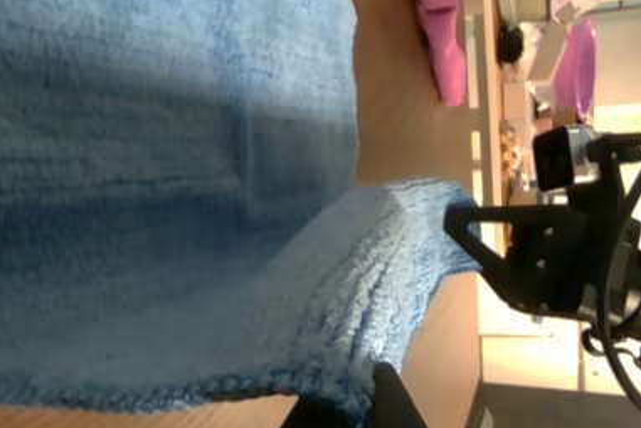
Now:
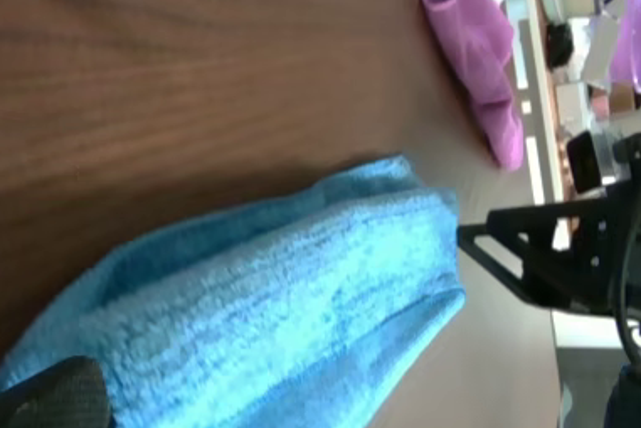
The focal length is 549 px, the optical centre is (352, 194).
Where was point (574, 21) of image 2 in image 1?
[526, 24]
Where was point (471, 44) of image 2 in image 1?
out of view
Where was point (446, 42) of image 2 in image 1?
out of view
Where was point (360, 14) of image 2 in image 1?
out of view
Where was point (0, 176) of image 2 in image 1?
out of view
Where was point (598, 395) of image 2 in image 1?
out of view
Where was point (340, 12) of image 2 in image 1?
out of view
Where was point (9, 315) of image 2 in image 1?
out of view
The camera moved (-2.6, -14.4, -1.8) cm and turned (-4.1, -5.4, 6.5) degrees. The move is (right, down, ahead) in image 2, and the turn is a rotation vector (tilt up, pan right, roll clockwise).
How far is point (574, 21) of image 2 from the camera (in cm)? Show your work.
Same point in image 1: (526, 24)
Lens distortion: small
Without the rotation = (526, 24) rotated by (4.1, 5.4, -6.5) degrees = (566, -50)
Shift in y = -50 - 21 = -71 px
Pixels from centre = -50 - 194 = -244 px
Depth = (focal length × move down - pixels from centre × move ahead) / shift = (549 × (-14.4) - (-244) × (-1.8)) / (-71) = (-7905.6 - 439.2) / (-71) = -8344.8 / (-71) = 117.5 cm
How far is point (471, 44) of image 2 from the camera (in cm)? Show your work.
Same point in image 1: out of view, so can't triangulate
Estimated depth ≈ 51.0 cm
